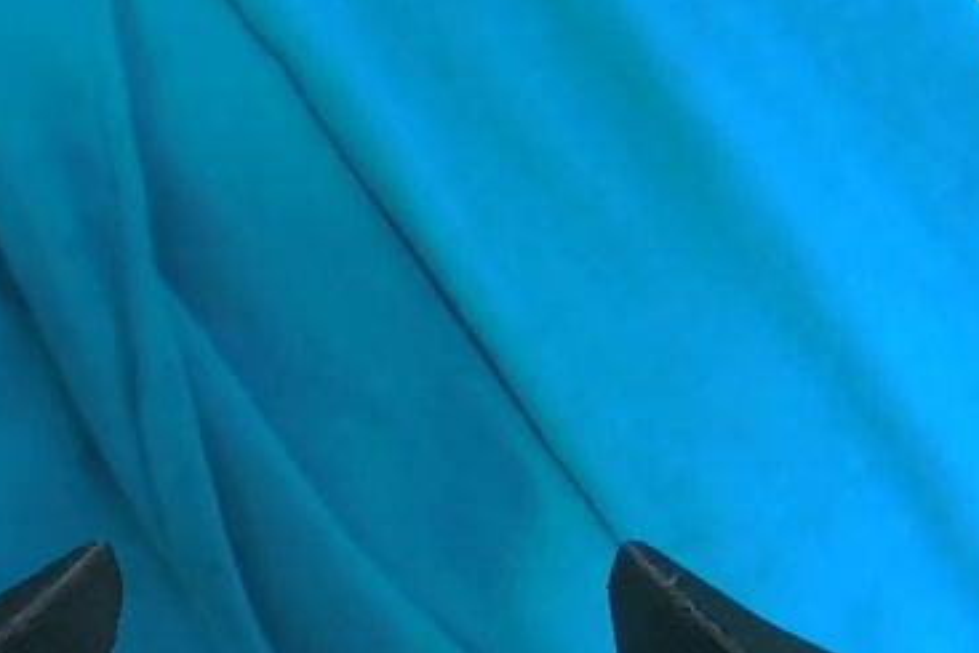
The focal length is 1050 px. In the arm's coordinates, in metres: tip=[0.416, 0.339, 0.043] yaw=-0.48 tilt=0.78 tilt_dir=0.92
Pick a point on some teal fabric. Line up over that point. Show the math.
Teal fabric: pixel (356, 198)
Spot straight below the gripper: (343, 537)
Error right in the picture ≈ 0.002 m
Error up in the picture ≈ 0.053 m
Picture right, in the arm's axes = (cos(yaw), sin(yaw)) = (cos(-0.48), sin(-0.48)) = (0.887, -0.462)
Picture up, in the arm's axes = (-sin(yaw), cos(yaw)) = (0.462, 0.887)
Move = error right · picture right + error up · picture up = 0.002 · (0.887, -0.462) + 0.053 · (0.462, 0.887) = (0.026, 0.046) m
Target = tip + move = (0.416, 0.339) + (0.026, 0.046) = (0.442, 0.385) m
Length of the move = √(0.026² + 0.046²) = 0.053 m
Lined up already (within 0.02 m)? 0.053 ≥ 0.02, so no
